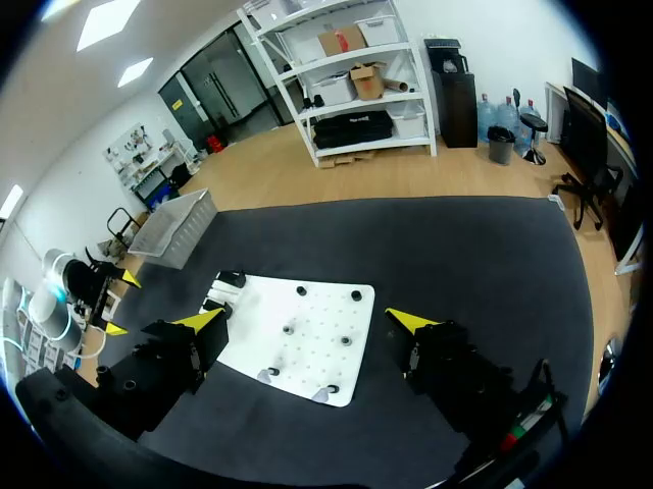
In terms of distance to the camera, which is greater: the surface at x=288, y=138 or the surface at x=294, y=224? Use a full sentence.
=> Of the surface at x=288, y=138 and the surface at x=294, y=224, the one with the larger depth is the surface at x=288, y=138.
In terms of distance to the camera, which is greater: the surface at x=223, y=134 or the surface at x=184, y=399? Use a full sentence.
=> Of the surface at x=223, y=134 and the surface at x=184, y=399, the one with the larger depth is the surface at x=223, y=134.
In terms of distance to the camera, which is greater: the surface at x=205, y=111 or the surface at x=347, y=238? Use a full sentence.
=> Of the surface at x=205, y=111 and the surface at x=347, y=238, the one with the larger depth is the surface at x=205, y=111.
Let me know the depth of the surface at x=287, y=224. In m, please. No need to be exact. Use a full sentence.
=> The distance between the lens and the surface at x=287, y=224 is 0.43 metres.
